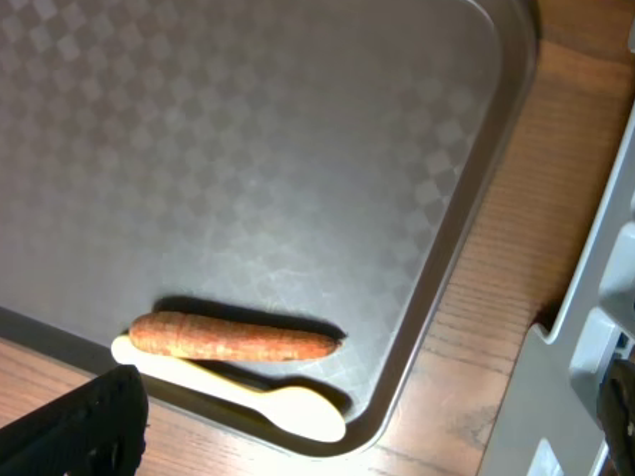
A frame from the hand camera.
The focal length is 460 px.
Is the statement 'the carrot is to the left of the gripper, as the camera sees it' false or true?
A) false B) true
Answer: B
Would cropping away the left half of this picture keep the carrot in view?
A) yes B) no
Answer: B
